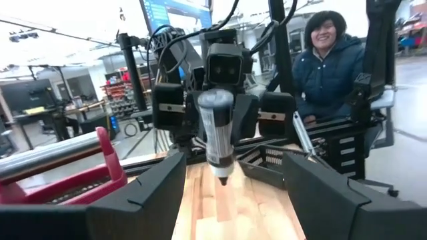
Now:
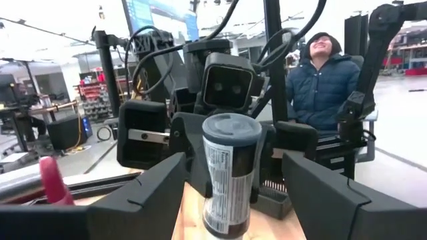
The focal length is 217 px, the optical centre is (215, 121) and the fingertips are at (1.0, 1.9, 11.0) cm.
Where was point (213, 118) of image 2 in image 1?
[205, 92]
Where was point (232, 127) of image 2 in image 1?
[215, 96]
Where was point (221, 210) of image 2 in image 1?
[213, 148]
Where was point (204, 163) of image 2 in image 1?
[202, 121]
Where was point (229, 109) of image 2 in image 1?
[226, 85]
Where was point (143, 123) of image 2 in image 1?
[167, 99]
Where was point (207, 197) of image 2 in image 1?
[205, 141]
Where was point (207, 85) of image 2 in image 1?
[209, 68]
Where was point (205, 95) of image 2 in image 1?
[209, 76]
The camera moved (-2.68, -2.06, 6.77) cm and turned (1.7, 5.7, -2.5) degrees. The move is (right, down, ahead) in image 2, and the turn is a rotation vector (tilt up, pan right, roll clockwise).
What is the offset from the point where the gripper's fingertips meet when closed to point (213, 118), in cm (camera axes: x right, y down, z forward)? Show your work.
Match in image 1: (205, 92)
Lens distortion: small
Corrected for the turn = (205, 92) rotated by (-1.7, -5.7, 2.5) degrees = (184, 97)
Disparity in x = 184 - 213 = -29 px
Pixels from centre = 184 - 215 = -31 px
Depth = (focal length · move right - pixels from centre · move ahead) / disparity = (217 · (-2.68) - (-31) · 6.77) / (-29) = (-581.56 - (-209.87)) / (-29) = -371.69 / (-29) = 12.8 cm
Right of the camera = (x - centre x) · depth / focal length = (213 - 215) · 12.8 / 217 = -0.1 cm
Down from the camera = (y - centre y) · depth / focal length = (118 - 121) · 12.8 / 217 = -0.2 cm
Offset = (right, down, depth) - fingertips = (-0.1, -0.2, 12.8) - (1.0, 1.9, 11.0) = (-1.1, -2.1, 1.8) cm
Would closing now pinch that exact spot? no
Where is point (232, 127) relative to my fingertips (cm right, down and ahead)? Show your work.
Match in image 1: (215, 96)
Lens distortion: small
Corrected for the turn = (215, 96) rotated by (-1.7, -5.7, 2.5) degrees = (194, 102)
Disparity in x = 194 - 232 = -38 px
Pixels from centre = 194 - 215 = -21 px
Depth = (focal length · move right - pixels from centre · move ahead) / disparity = (217 · (-2.68) - (-21) · 6.77) / (-38) = (-581.56 - (-142.17)) / (-38) = -439.39 / (-38) = 11.6 cm
Right of the camera = (x - centre x) · depth / focal length = (232 - 215) · 11.6 / 217 = 0.9 cm
Down from the camera = (y - centre y) · depth / focal length = (127 - 121) · 11.6 / 217 = 0.3 cm
Offset = (right, down, depth) - fingertips = (0.9, 0.3, 11.6) - (1.0, 1.9, 11.0) = (-0.1, -1.6, 0.6) cm
Would closing now pinch that exact spot? maybe
